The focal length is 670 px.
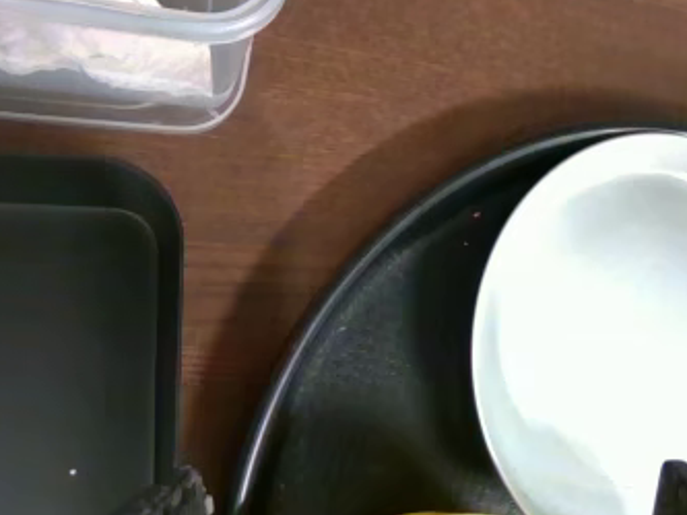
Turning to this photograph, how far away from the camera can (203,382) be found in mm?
254

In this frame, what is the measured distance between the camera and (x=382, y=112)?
0.277m

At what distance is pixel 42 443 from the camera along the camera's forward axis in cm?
23.9

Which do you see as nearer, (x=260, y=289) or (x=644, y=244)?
(x=260, y=289)

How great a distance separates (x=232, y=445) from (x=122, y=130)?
12.2 cm

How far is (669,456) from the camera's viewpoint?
277 mm

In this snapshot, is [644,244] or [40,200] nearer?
[40,200]

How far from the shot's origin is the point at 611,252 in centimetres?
28.2

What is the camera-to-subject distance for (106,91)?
248mm

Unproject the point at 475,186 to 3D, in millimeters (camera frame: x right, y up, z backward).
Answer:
(53, 28, -263)

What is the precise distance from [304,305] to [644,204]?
6.18 inches

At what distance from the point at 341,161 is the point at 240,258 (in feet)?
0.181

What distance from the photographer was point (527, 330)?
27.0 centimetres

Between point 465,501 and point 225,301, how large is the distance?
123mm

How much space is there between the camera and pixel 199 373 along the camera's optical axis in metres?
0.254

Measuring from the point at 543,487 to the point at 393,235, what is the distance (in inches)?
4.62

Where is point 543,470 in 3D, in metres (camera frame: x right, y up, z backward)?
(0.081, -0.086, -0.261)

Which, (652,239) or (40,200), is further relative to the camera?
(652,239)

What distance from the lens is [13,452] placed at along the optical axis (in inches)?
9.34

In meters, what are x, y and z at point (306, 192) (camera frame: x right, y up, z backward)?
(-0.014, 0.025, -0.268)

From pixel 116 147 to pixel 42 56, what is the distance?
0.037 meters
